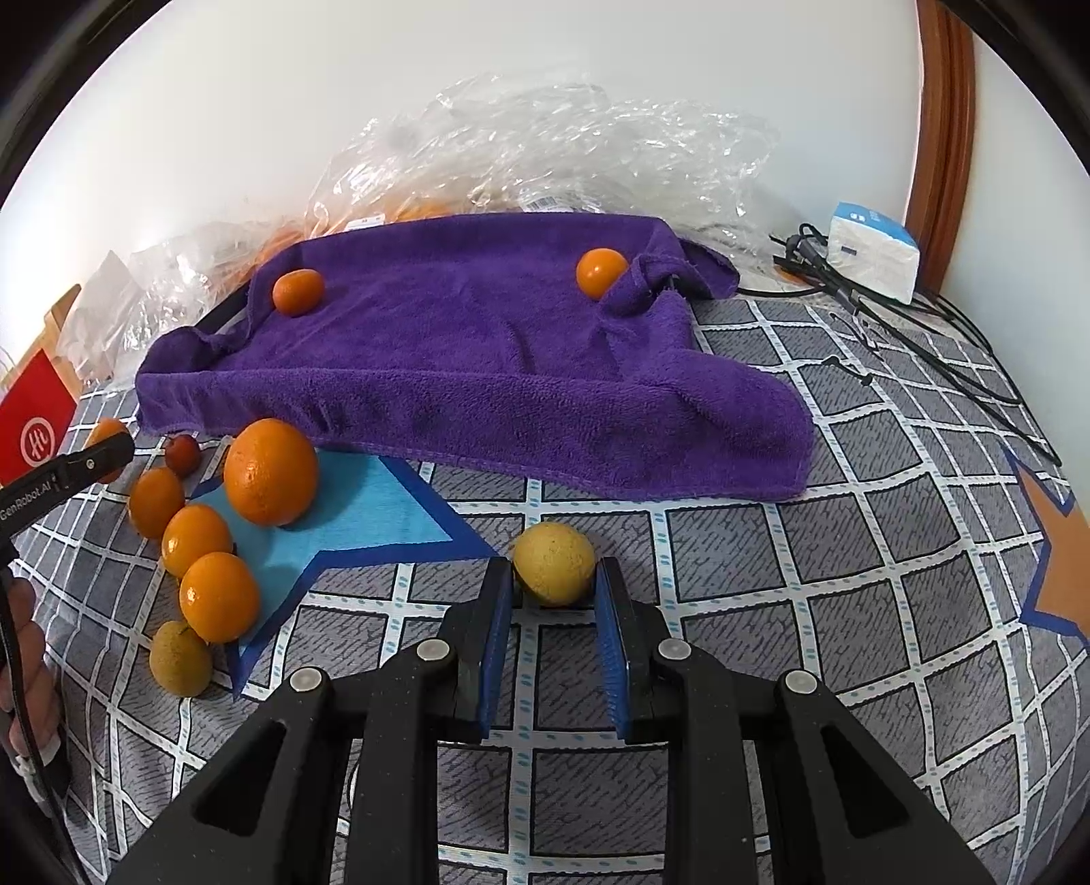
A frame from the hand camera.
1. Moving the yellow fruit @ (198, 529) away from the photo's centre by pulling: which side is the puller on, right or left?
(A) right (B) left
B
2. Would taping a card over the left half of the image leave the bigger orange @ (270, 471) mostly uncovered?
(A) yes (B) no
B
3. Would you need to subtract from the bigger orange @ (270, 471)'s x-coordinate to reach the centre's x?
(A) no (B) yes
A
4. To set a block down between the yellow fruit @ (198, 529) and the small tan round fruit @ (550, 554) in the image, which side of the yellow fruit @ (198, 529) should it go on, left or right?
(A) left (B) right
B
